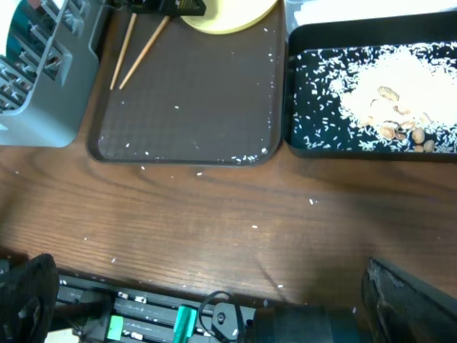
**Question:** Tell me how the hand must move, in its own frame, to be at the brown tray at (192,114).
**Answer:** 0.9 in to the left, then 1.7 in down, then 14.9 in forward

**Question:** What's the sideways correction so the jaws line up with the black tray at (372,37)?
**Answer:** 8.6 in to the right

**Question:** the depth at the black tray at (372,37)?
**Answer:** 16.0 in

